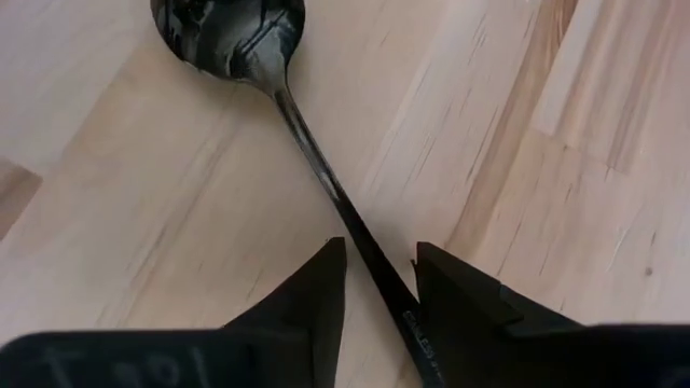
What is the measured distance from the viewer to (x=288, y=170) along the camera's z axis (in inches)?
3.57

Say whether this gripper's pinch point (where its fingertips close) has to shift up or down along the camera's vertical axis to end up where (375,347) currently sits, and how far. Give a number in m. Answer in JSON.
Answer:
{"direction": "down", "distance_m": 0.020}

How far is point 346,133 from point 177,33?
48 millimetres

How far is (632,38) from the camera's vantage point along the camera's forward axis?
0.108m

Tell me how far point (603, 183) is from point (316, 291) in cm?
9.0

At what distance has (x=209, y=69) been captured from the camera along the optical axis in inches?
3.32

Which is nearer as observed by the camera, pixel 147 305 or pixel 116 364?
pixel 116 364

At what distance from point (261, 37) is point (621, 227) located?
11.3cm

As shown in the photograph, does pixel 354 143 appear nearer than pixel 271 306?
No

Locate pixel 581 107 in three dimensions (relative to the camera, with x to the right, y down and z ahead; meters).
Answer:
(0.069, -0.026, 0.104)

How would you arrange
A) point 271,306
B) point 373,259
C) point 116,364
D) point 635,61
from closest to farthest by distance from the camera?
1. point 116,364
2. point 271,306
3. point 373,259
4. point 635,61

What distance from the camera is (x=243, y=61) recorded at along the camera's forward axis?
0.084 metres

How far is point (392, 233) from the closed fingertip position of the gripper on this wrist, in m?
0.017

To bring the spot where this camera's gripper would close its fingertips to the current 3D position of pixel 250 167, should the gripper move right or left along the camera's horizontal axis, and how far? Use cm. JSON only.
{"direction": "left", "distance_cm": 3.7}

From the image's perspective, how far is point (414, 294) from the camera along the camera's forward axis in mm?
91

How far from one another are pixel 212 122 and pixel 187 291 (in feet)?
0.140

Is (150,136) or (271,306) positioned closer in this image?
(271,306)

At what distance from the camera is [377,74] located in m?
0.100

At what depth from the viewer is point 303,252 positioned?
8.8 centimetres

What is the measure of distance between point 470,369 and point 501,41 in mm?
90

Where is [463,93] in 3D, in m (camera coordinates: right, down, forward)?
(0.032, -0.029, 0.101)

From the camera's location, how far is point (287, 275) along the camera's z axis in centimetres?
8.8

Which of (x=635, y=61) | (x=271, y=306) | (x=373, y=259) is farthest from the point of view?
(x=635, y=61)

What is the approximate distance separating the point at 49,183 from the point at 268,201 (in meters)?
0.058

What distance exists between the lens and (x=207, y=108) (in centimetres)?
9.0

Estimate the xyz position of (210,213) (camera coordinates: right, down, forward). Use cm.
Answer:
(-3.6, 0.5, 8.8)

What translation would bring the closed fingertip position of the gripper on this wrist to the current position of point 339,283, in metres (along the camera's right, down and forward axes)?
(-0.014, 0.003, -0.025)
